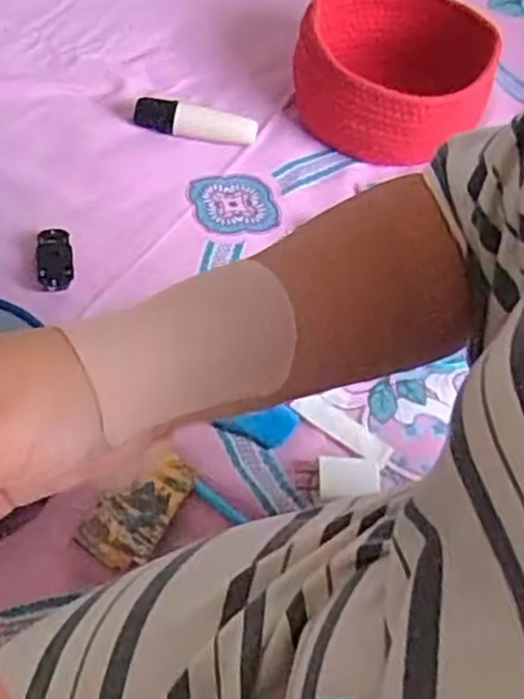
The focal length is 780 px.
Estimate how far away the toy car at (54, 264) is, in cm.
71.5
